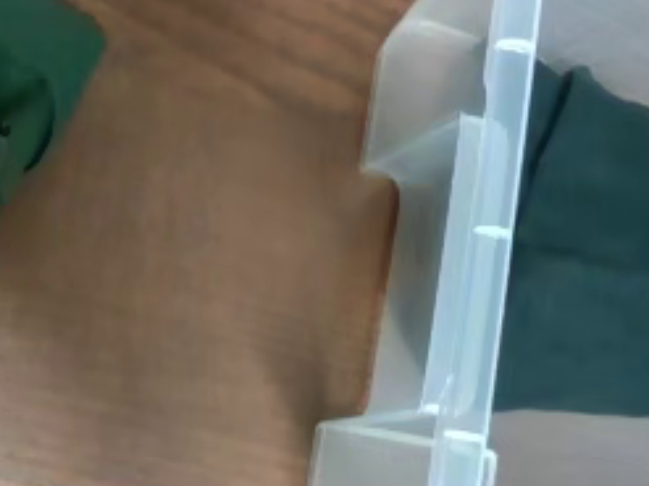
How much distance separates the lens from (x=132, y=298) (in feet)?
1.029

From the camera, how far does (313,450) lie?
1.076 feet

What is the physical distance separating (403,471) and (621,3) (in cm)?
21.0

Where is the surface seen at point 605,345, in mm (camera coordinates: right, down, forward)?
(115, 43, 368)

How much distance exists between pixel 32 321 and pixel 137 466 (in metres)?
0.065

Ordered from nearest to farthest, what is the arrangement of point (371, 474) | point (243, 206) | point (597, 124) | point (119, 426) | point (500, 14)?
point (500, 14) < point (371, 474) < point (119, 426) < point (243, 206) < point (597, 124)

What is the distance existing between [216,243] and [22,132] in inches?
3.46

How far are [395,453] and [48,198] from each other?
15.7 cm

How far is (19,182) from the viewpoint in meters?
0.283

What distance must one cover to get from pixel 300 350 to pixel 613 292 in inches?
5.30

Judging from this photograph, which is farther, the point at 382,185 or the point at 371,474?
the point at 382,185

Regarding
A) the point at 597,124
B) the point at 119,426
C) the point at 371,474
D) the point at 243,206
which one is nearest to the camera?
the point at 371,474

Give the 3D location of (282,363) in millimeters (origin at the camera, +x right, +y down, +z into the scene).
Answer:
(-17, 47, 331)

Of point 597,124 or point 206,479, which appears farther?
point 597,124

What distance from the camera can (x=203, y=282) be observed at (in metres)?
0.325

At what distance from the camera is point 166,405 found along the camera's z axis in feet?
1.024

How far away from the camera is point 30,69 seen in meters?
0.275

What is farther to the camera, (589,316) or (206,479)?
(589,316)

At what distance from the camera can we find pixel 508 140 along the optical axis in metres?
0.223

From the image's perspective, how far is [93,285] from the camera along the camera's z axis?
1.013 ft

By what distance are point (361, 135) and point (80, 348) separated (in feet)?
0.471

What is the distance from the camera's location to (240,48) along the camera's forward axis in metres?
0.345

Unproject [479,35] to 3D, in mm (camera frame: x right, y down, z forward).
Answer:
(42, -57, 243)
